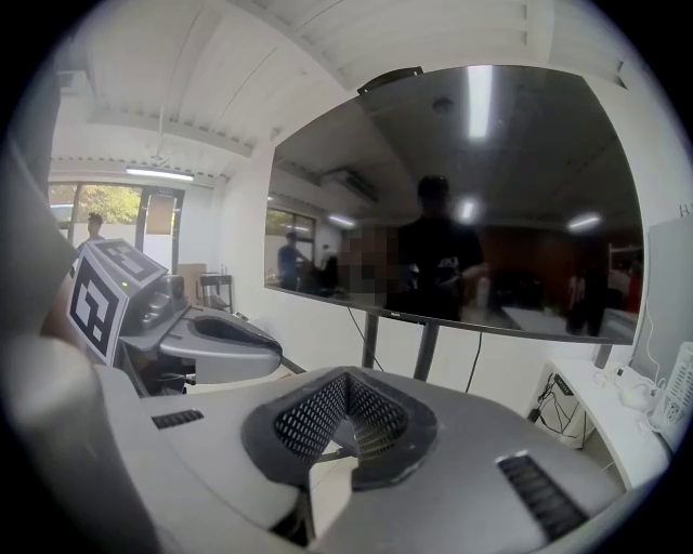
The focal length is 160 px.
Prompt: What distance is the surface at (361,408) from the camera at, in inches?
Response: Approximately 3.0 in

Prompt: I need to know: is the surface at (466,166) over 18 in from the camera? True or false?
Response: False

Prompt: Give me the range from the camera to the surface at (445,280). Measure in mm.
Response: Approximately 309 mm

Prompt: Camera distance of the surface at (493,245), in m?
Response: Approximately 0.252 m

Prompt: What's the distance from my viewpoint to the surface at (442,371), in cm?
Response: Approximately 75.8 cm

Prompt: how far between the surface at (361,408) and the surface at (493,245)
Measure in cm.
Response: Approximately 35.2 cm

